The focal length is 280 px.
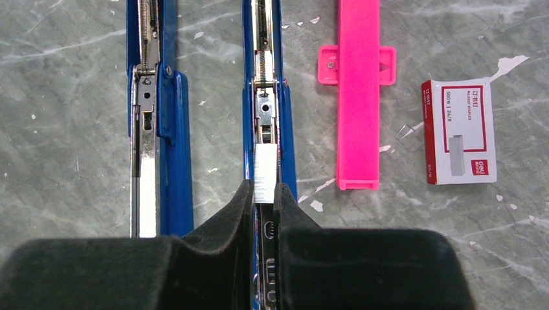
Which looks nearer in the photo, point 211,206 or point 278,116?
point 278,116

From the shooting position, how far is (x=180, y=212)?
0.183m

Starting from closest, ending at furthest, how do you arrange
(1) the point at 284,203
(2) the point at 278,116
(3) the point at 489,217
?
1. (1) the point at 284,203
2. (2) the point at 278,116
3. (3) the point at 489,217

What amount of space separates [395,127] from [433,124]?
2.3cm

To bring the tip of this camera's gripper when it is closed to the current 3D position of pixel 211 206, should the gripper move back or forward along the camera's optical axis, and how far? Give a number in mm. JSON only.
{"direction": "forward", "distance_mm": 40}

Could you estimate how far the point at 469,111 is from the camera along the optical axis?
178 millimetres

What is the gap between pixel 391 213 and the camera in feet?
0.612

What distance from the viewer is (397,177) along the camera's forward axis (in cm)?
18.8

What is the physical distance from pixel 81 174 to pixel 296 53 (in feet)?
0.561

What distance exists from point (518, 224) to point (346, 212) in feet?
0.375

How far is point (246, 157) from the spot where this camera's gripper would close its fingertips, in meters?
0.041

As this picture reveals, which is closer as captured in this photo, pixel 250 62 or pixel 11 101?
pixel 250 62

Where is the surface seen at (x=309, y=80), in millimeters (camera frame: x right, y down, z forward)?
(20, -50, 193)

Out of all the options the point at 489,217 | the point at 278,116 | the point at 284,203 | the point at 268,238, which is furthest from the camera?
the point at 489,217

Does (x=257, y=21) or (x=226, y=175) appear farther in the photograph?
(x=226, y=175)

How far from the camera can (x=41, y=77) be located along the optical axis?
198 mm

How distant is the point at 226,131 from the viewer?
0.192m

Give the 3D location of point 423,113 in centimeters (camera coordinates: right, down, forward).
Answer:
(9.7, -2.7, 18.9)

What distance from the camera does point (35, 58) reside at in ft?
0.653

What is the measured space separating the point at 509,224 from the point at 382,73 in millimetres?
131

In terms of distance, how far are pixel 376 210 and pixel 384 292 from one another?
16.8cm

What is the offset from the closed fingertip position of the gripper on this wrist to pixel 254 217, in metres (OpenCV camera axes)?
(-0.006, 0.011, -0.021)

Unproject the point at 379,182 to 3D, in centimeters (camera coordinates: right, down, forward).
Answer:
(6.7, 1.9, 18.8)

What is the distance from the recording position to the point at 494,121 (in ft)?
0.618

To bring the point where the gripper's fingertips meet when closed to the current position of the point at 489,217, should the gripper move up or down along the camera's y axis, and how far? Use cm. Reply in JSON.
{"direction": "down", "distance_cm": 2.4}

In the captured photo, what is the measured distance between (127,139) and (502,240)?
26.2 cm

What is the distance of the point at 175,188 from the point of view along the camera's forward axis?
0.182 metres
